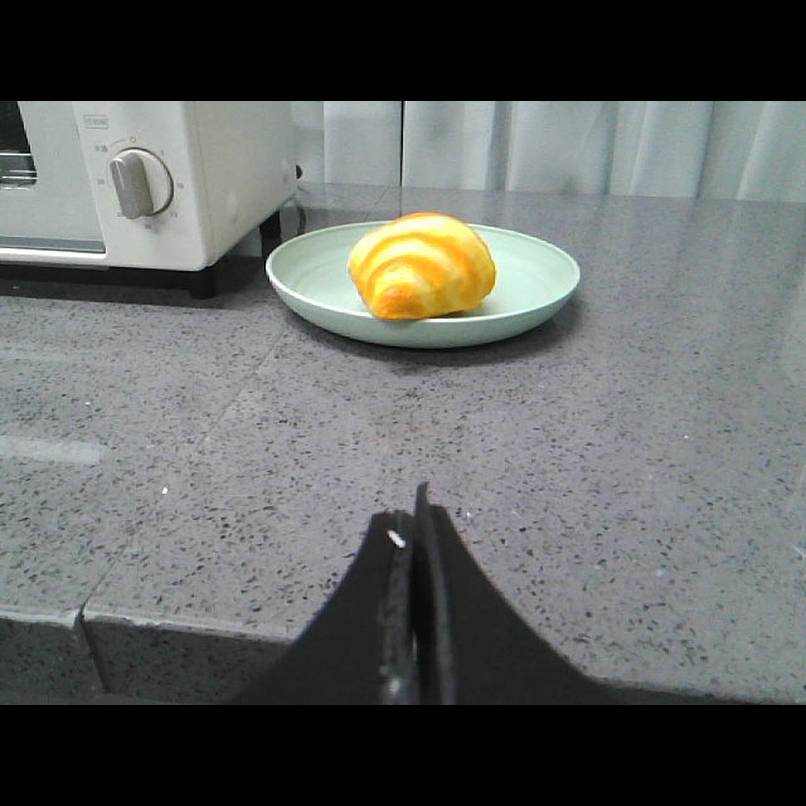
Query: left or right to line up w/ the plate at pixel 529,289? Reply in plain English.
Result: My answer: right.
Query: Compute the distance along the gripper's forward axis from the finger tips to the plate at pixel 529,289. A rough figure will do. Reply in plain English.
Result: 31 cm along the approach axis.
